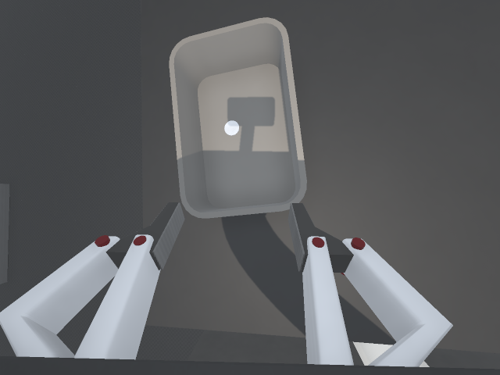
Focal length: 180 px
Depth-wise, along the approach, the bin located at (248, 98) lies in front of the fingers by 26 cm.
In the gripper's forward direction, the gap from the tips to point (409, 273) measures 7 cm.
I need to move sideways to line up with the coin, and the move is 3 cm left.
